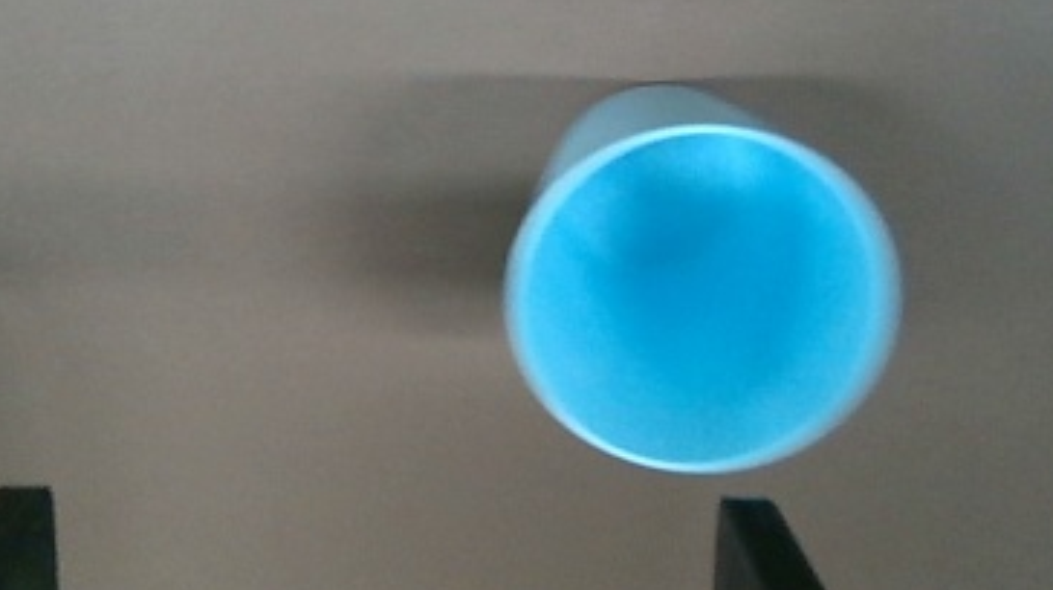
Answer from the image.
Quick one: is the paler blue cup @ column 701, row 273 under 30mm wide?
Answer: no
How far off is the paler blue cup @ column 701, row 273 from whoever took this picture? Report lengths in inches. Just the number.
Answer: 12.0
